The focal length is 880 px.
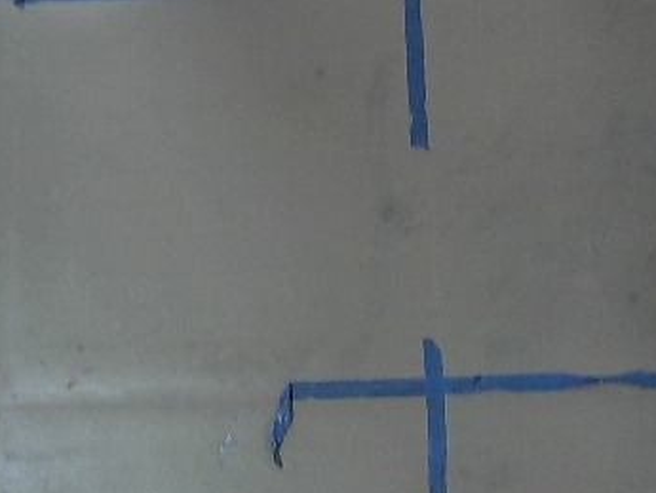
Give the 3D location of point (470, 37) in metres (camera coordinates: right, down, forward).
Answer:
(0.088, -0.129, 0.555)

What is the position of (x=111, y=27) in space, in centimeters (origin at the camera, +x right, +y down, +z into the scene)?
(-14.1, -14.2, 56.5)

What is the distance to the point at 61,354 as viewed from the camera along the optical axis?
52.5 cm

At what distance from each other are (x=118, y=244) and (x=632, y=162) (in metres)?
0.31

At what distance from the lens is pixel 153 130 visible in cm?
55.0

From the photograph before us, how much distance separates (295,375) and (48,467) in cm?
15.6

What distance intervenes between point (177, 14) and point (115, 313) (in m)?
0.20

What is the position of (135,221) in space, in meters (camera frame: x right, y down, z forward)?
(-0.119, -0.015, 0.539)

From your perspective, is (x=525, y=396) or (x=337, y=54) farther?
(x=337, y=54)

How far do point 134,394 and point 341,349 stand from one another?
4.97 inches

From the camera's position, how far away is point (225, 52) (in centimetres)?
55.9

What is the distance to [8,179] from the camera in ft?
1.79

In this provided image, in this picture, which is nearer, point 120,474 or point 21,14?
point 120,474

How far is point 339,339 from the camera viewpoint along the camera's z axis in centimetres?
52.3

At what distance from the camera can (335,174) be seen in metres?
0.54

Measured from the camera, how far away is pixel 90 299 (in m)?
0.53

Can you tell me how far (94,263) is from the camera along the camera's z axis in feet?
1.75

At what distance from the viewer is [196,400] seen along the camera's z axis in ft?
1.70

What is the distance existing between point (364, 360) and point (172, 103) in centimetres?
20.0

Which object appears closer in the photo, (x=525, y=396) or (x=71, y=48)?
(x=525, y=396)

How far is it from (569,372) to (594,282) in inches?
2.12
